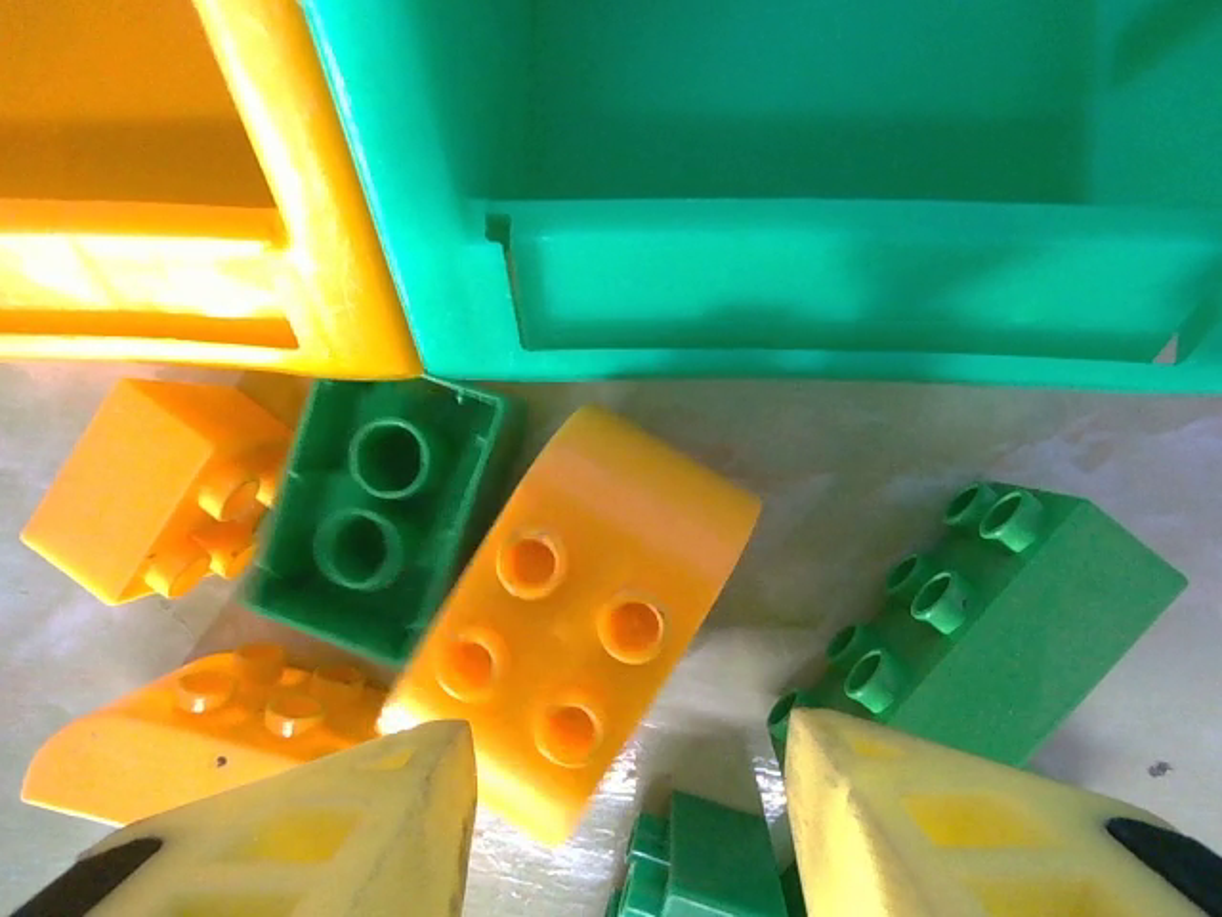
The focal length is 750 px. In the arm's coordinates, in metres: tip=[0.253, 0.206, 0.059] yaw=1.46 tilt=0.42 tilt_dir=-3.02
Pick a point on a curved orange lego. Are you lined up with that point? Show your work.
Curved orange lego: pixel (573, 612)
Going straight down, the gripper lands at: (636, 723)
Error right in the image ~ -0.008 m
Error up in the image ~ 0.016 m
Image right, in the arm's axes = (cos(yaw), sin(yaw)) = (cos(1.46), sin(1.46)) = (0.111, 0.994)
Image up, in the arm's axes = (-sin(yaw), cos(yaw)) = (-0.994, 0.111)
Move = error right * image right + error up * image up = -0.008 * (0.111, 0.994) + 0.016 * (-0.994, 0.111) = (-0.017, -0.006) m
Target = tip + move = (0.253, 0.206) + (-0.017, -0.006) = (0.236, 0.200) m
Length of the move = sqrt((-0.017)**2 + (-0.006)**2) = 0.018 m
Lined up (within 0.02 m)? 0.018 < 0.02, so yes
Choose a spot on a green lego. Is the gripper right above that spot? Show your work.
Green lego: pixel (697, 860)
Going straight down, the gripper lands at: (636, 723)
Error right in the image ~ 0.007 m
Error up in the image ~ -0.030 m
Image right, in the arm's axes = (cos(yaw), sin(yaw)) = (cos(1.46), sin(1.46)) = (0.111, 0.994)
Image up, in the arm's axes = (-sin(yaw), cos(yaw)) = (-0.994, 0.111)
Move = error right * image right + error up * image up = 0.007 * (0.111, 0.994) + (-0.030) * (-0.994, 0.111) = (0.031, 0.004) m
Target = tip + move = (0.253, 0.206) + (0.031, 0.004) = (0.284, 0.210) m
Length of the move = sqrt(0.031**2 + 0.004**2) = 0.031 m
Lined up (within 0.02 m)? 0.031 >= 0.02, so no
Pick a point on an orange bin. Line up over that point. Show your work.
Orange bin: pixel (289, 230)
Going straight down, the gripper lands at: (636, 723)
Error right in the image ~ -0.041 m
Error up in the image ~ 0.067 m
Image right, in the arm's axes = (cos(yaw), sin(yaw)) = (cos(1.46), sin(1.46)) = (0.111, 0.994)
Image up, in the arm's axes = (-sin(yaw), cos(yaw)) = (-0.994, 0.111)
Move = error right * image right + error up * image up = -0.041 * (0.111, 0.994) + 0.067 * (-0.994, 0.111) = (-0.071, -0.033) m
Target = tip + move = (0.253, 0.206) + (-0.071, -0.033) = (0.182, 0.173) m
Length of the move = sqrt((-0.071)**2 + (-0.033)**2) = 0.078 m
Lined up already (within 0.02 m)? 0.078 >= 0.02, so no
